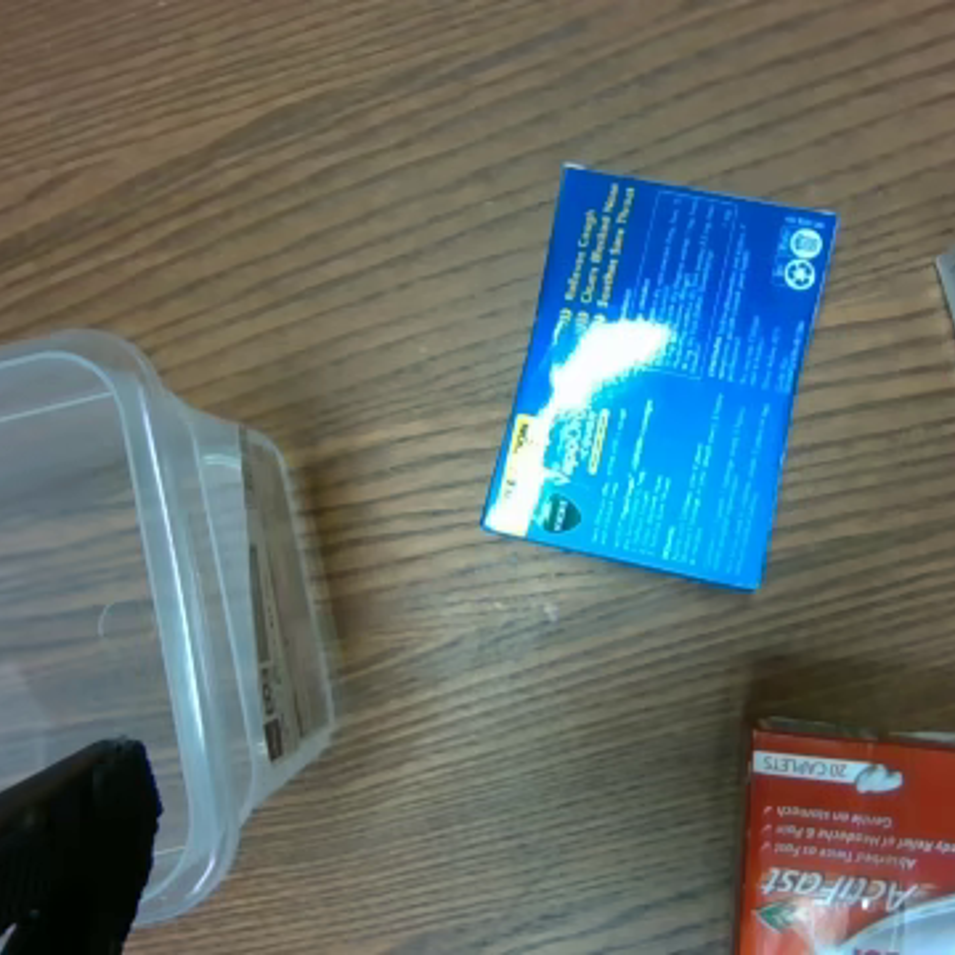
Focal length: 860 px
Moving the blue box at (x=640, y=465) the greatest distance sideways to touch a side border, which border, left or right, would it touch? Left
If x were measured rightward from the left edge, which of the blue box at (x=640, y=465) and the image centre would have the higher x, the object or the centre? The object
